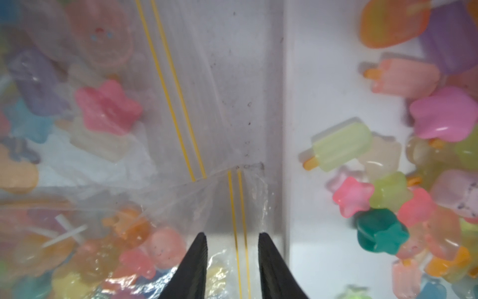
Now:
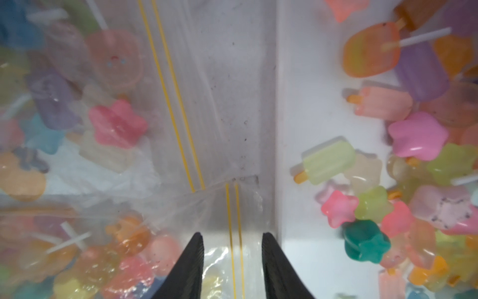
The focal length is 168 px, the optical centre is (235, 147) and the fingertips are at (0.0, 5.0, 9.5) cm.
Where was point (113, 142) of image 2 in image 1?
[104, 128]
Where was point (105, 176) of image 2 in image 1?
[99, 165]
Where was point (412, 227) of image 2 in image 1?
[432, 215]
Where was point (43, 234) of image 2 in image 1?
[38, 228]
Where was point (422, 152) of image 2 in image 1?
[449, 132]
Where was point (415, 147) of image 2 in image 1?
[441, 127]
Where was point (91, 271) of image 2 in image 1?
[90, 265]
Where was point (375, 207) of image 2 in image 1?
[392, 194]
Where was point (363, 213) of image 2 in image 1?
[378, 201]
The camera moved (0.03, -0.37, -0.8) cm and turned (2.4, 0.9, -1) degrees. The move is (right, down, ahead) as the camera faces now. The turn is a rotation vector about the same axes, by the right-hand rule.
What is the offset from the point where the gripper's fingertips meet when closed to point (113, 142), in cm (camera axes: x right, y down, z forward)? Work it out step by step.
Same point in image 1: (104, 128)
Lens distortion: small
Corrected for the turn = (104, 128) rotated by (-2.4, -0.9, 1) degrees = (101, 133)
Disparity in x = 101 - 113 = -12 px
Pixels from centre = 101 - 235 = -134 px
Depth = (focal length * move right - pixels from centre * move ahead) / disparity = (168 * 0.03 - (-134) * (-0.8)) / (-12) = (5.04 - 107.2) / (-12) = -102.16 / (-12) = 8.5 cm
Right of the camera = (x - centre x) * depth / focal length = (113 - 235) * 8.5 / 168 = -6.2 cm
Down from the camera = (y - centre y) * depth / focal length = (142 - 147) * 8.5 / 168 = -0.3 cm
Offset = (right, down, depth) - fingertips = (-6.2, -0.3, 8.5) - (0.0, 5.0, 9.5) = (-6.2, -5.3, -1.0) cm
Between the fingers? no
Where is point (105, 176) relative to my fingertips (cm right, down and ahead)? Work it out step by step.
Same point in image 1: (99, 165)
Lens distortion: small
Corrected for the turn = (99, 165) rotated by (-2.4, -0.9, 1) degrees = (93, 170)
Disparity in x = 93 - 105 = -12 px
Pixels from centre = 93 - 235 = -142 px
Depth = (focal length * move right - pixels from centre * move ahead) / disparity = (168 * 0.03 - (-142) * (-0.8)) / (-12) = (5.04 - 113.6) / (-12) = -108.56 / (-12) = 9.0 cm
Right of the camera = (x - centre x) * depth / focal length = (105 - 235) * 9.0 / 168 = -7.0 cm
Down from the camera = (y - centre y) * depth / focal length = (176 - 147) * 9.0 / 168 = 1.6 cm
Offset = (right, down, depth) - fingertips = (-7.0, 1.6, 9.0) - (0.0, 5.0, 9.5) = (-7.0, -3.4, -0.5) cm
Between the fingers? no
